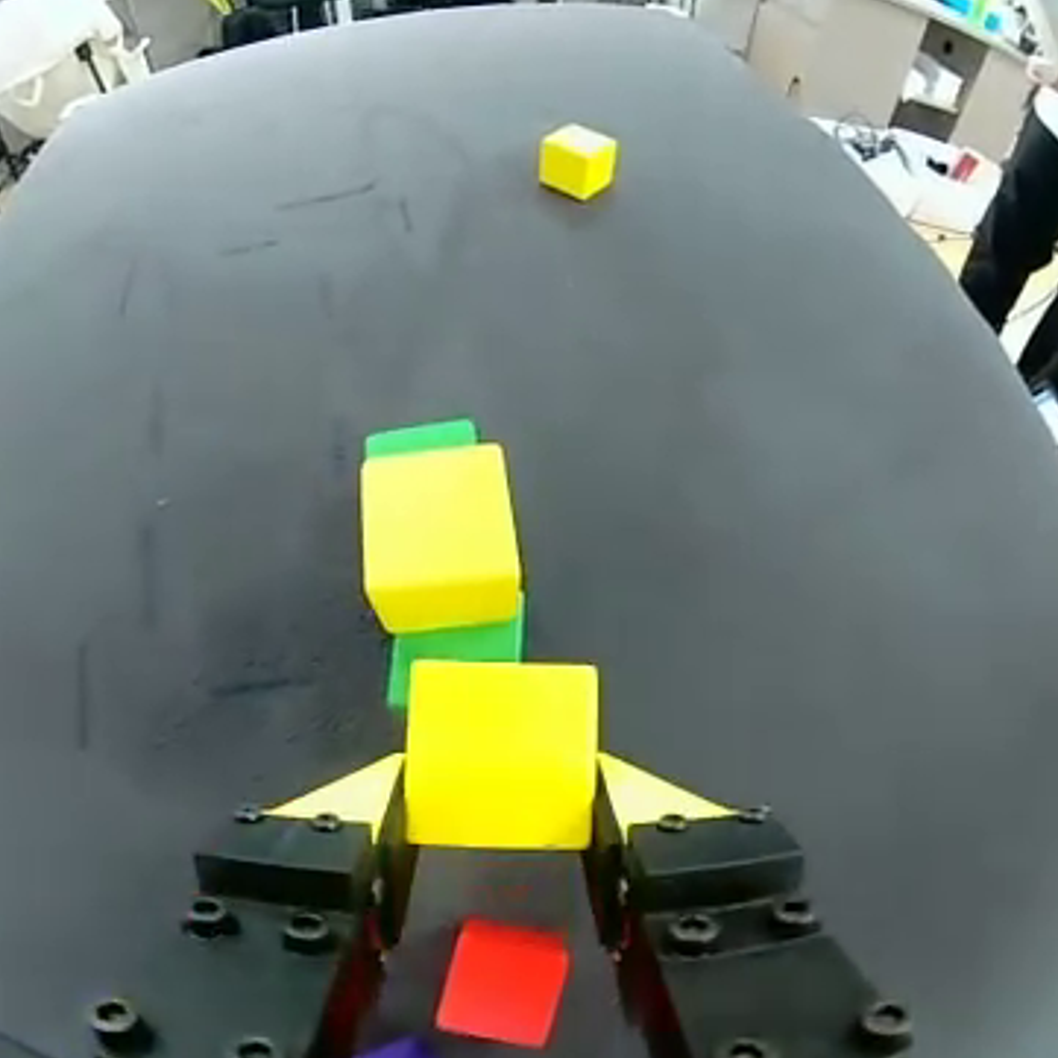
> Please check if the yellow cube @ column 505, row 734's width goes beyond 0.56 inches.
yes
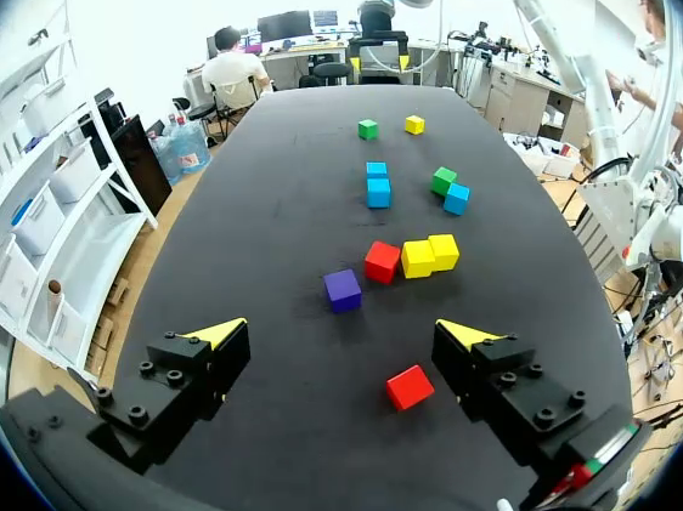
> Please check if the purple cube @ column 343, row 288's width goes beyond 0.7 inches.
yes
